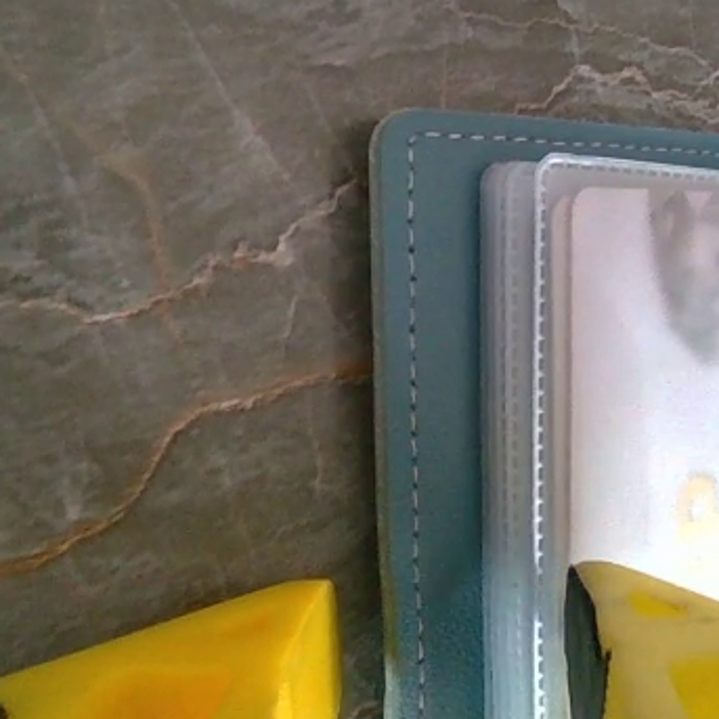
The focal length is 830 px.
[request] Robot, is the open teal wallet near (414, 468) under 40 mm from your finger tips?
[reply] yes
